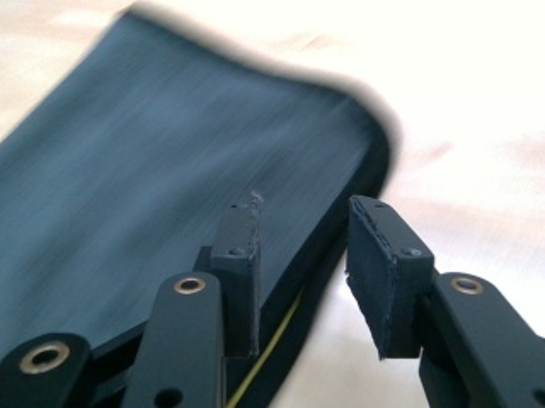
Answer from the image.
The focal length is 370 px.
* **estimated depth of the towel near <126, 170> (millimeters):** 198
* **true distance the spot at <455, 160> to the towel near <126, 170> (millimeters):** 164
* **the spot at <70, 184> distance to camera (millimeters):** 200
